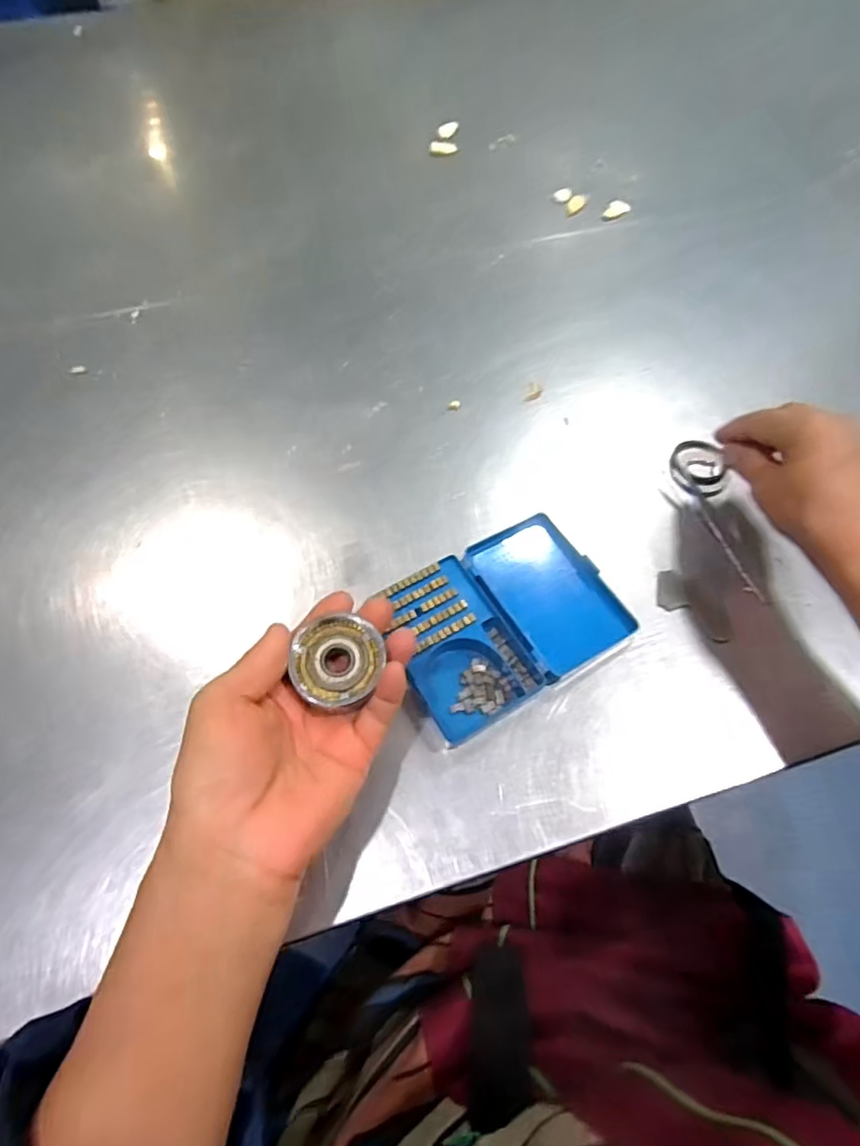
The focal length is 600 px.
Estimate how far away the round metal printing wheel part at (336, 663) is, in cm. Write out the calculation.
Edge pixels: (337, 613), (337, 713)
Real span: about 5.0 cm
Span in the image = 713 - 613 = 100 px
Distance = focal length * real span / span in the image = 600 * 5.0 / 100 = 30.0 cm
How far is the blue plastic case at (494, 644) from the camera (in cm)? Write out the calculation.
Edge pixels: (409, 683), (594, 565)
Real span: about 13.9 cm
Span in the image = sqrt((594 - 409)^2 + (683 - 565)^2) = 219 px
Distance = focal length * real span / span in the image = 600 * 13.9 / 219 = 38.1 cm
